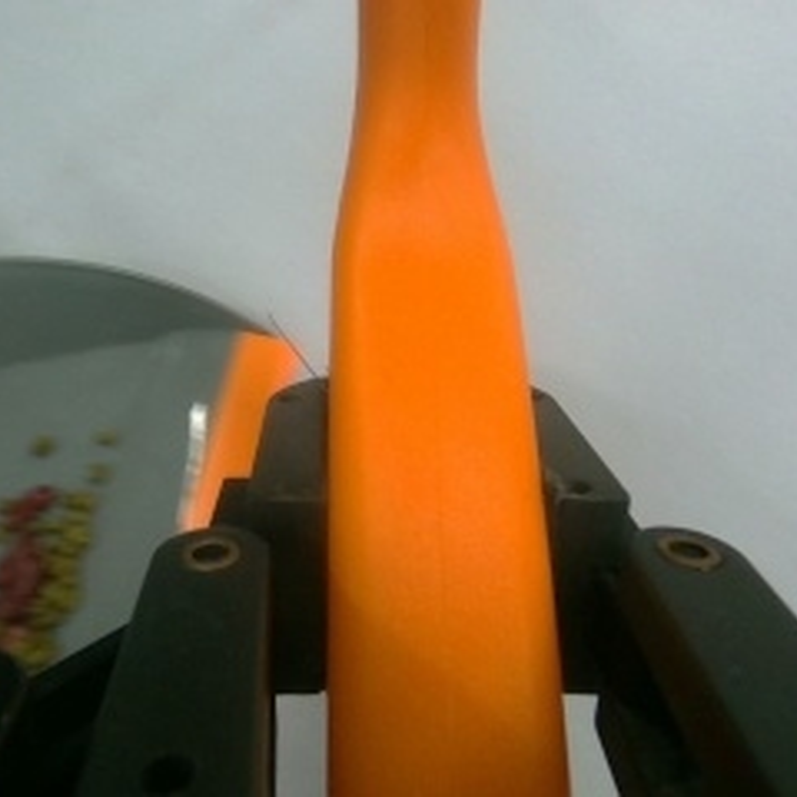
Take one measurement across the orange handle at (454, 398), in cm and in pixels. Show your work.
Real span ≈ 2.3 cm
Endpoints: (330, 398), (529, 398)
Span in pixels = 529 − 330 = 199 px
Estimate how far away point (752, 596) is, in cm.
6.5
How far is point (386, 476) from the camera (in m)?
0.08
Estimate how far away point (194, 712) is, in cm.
5.2
